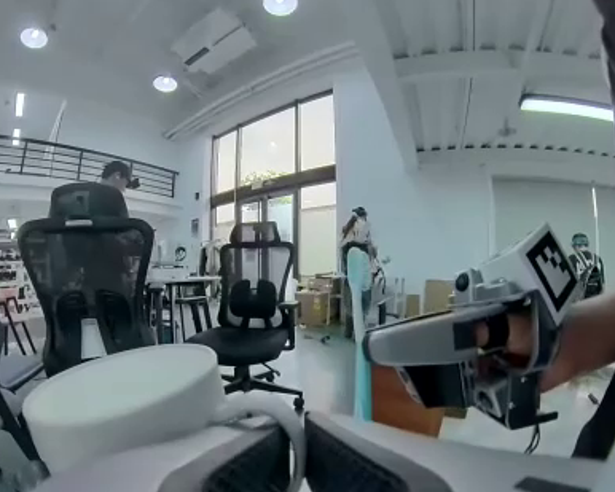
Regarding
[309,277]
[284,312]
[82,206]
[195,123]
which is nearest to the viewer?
[82,206]

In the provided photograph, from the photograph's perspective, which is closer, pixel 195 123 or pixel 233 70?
pixel 233 70

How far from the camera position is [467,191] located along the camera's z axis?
3129 millimetres

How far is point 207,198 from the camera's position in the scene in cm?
560.2

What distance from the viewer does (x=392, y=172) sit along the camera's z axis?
3618 millimetres

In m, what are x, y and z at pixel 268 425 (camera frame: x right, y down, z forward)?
(-0.015, 0.070, 0.076)

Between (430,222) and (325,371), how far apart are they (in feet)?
8.531

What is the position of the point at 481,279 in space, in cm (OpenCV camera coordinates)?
(16.0, 2.5, 19.4)

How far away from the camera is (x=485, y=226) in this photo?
296.6 cm

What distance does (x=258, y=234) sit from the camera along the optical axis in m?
1.615

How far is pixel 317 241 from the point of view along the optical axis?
4.405 meters

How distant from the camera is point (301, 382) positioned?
1.577 meters

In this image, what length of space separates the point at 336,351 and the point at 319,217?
105.70 inches

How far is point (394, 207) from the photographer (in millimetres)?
3537

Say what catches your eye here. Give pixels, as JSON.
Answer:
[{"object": "cup", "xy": [121, 398]}]

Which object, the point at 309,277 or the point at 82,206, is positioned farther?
the point at 309,277

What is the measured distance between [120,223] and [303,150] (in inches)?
174.55

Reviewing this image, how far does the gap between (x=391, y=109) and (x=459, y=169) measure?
5.631ft
